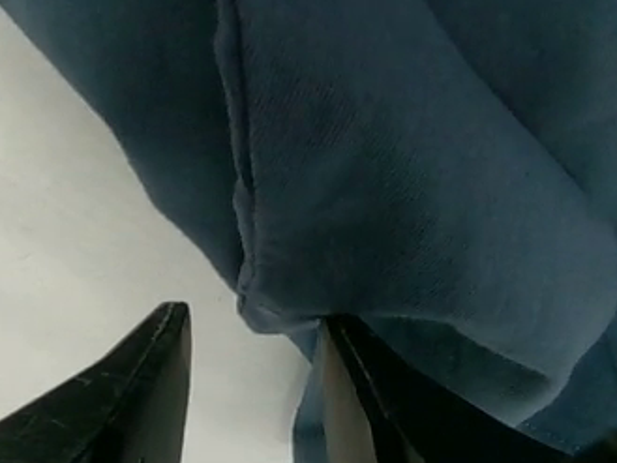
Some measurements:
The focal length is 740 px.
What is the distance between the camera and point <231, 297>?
7.4 inches
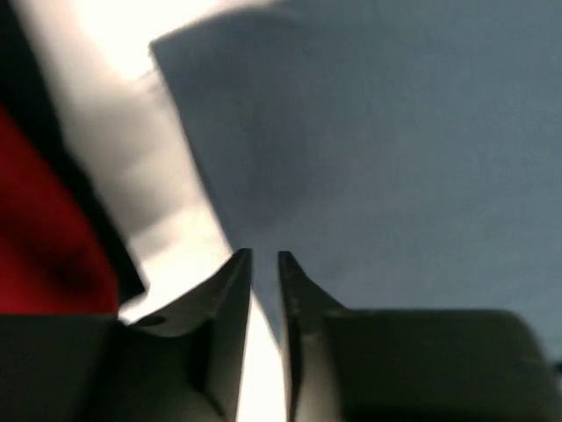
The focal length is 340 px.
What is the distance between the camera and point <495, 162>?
6.3 inches
